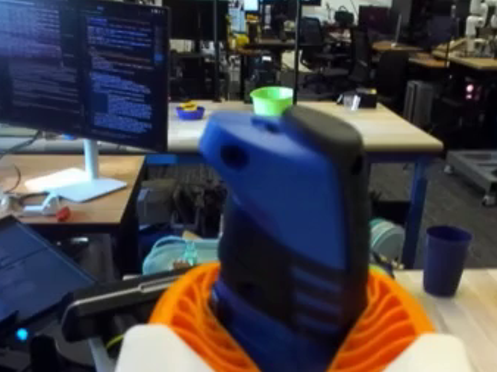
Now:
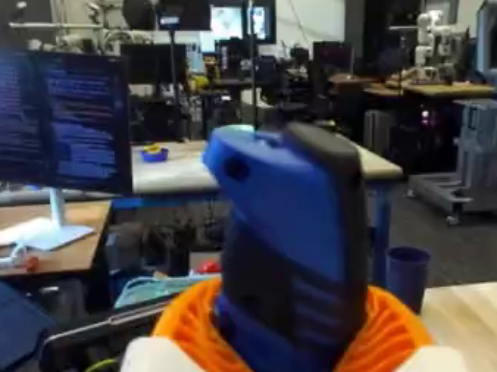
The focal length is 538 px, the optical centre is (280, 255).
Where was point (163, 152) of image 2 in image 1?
[199, 110]
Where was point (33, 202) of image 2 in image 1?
[67, 152]
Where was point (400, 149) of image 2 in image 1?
[440, 123]
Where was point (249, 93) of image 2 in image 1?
[290, 55]
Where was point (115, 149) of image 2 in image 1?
[152, 104]
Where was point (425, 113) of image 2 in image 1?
[470, 88]
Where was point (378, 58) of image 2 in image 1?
[426, 26]
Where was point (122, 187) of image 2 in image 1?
[157, 143]
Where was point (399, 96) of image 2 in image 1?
[444, 68]
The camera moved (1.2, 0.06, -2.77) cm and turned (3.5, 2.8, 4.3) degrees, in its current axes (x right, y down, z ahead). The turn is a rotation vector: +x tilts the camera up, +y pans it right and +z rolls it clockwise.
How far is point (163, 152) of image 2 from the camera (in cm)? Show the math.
In image 1: (199, 110)
Lens distortion: small
Corrected for the turn = (199, 110) rotated by (-3.5, -2.8, -4.3) degrees = (164, 151)
Parallax in x = 164 − 163 = 1 px, too small to triangulate
Depth ≈ 261.3 cm
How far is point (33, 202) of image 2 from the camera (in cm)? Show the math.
In image 1: (67, 152)
Lens distortion: small
Corrected for the turn = (67, 152) rotated by (-3.5, -2.8, -4.3) degrees = (32, 201)
Parallax in x = 32 − 33 = -1 px, too small to triangulate
Depth ≈ 198.0 cm
